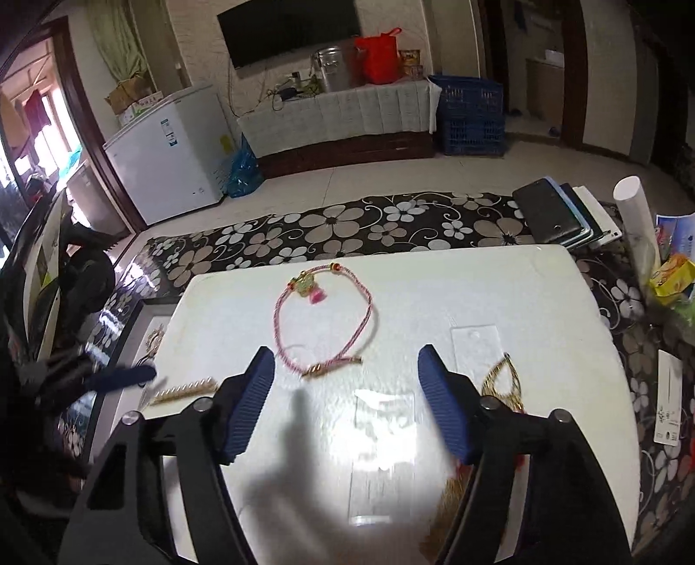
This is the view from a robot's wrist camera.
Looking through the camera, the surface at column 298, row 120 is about 1316 mm away.
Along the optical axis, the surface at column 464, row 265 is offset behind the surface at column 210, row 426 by 106 mm.
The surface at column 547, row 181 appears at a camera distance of 314 mm.
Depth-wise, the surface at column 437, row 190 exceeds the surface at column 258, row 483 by 1089 mm.
